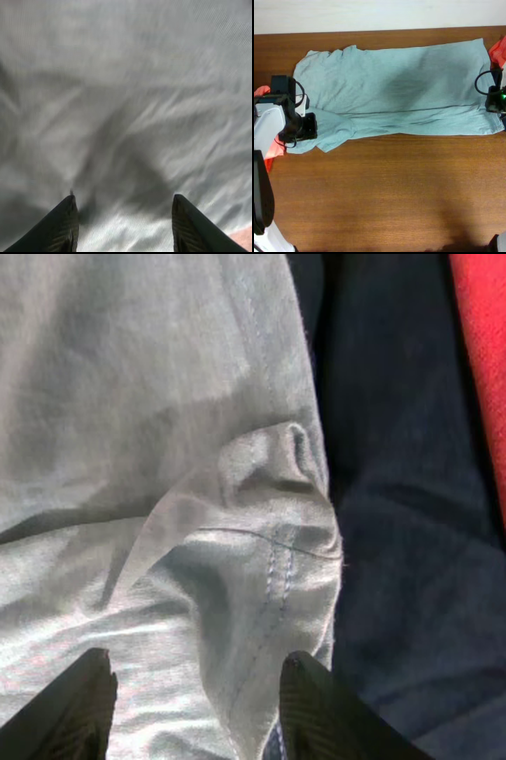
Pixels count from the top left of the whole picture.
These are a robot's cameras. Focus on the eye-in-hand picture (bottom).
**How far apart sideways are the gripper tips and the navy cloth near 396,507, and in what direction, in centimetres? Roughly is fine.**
5 right

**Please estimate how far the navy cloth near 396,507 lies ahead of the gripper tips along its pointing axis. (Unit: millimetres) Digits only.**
38

